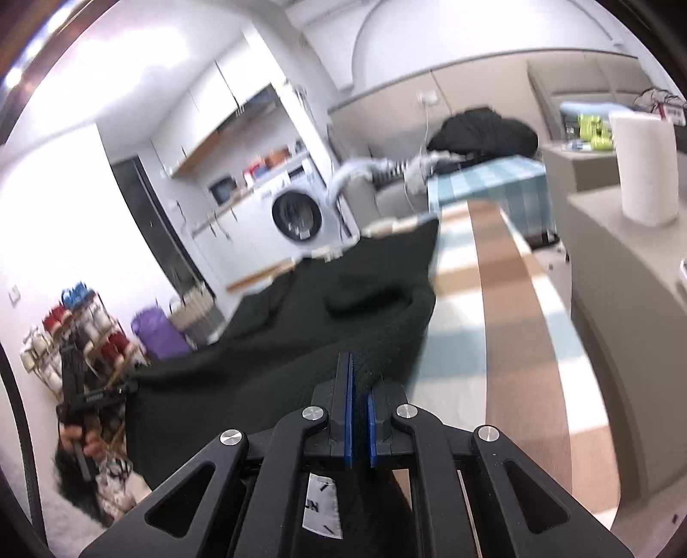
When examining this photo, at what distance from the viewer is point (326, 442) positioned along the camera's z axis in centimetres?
7.2

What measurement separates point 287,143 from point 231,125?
813 millimetres

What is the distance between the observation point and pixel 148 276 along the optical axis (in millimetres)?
1932

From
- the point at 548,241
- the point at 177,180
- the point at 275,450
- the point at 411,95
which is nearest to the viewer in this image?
the point at 275,450

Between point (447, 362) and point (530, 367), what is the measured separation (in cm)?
8.3

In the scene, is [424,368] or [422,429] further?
[424,368]

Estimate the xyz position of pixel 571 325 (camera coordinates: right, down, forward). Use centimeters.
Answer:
(20.7, 3.2, 18.5)

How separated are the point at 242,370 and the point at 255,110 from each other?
3174 mm

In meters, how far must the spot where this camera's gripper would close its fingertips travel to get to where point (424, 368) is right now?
0.143

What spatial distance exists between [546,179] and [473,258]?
0.912m

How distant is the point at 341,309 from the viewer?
1.288 feet

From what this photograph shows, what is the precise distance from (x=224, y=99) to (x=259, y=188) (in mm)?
1261

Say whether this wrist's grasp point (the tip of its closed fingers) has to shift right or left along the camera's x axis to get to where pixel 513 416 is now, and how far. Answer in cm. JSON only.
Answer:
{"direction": "right", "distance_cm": 12.0}

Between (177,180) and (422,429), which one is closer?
(422,429)

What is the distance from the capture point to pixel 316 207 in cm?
246.4

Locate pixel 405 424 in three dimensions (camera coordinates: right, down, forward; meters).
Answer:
(0.016, 0.042, 0.074)

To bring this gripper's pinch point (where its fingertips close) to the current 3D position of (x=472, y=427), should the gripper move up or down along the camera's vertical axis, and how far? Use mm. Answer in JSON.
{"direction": "down", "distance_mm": 68}

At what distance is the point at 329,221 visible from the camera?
259.2 cm

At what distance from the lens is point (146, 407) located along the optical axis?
0.882 feet

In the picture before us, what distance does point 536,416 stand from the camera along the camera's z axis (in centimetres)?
14.4

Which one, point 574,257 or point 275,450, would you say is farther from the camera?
point 574,257

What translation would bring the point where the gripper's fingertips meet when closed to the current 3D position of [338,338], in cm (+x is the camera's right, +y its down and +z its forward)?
(-2.2, 2.5, 21.9)

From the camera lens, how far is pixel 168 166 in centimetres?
283.7

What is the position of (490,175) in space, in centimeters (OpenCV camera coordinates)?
(68.4, -58.0, 109.3)

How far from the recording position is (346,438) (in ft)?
0.240

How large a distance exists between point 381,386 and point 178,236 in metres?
3.990

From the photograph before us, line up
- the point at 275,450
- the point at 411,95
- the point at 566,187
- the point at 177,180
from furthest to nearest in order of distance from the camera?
the point at 177,180, the point at 411,95, the point at 566,187, the point at 275,450
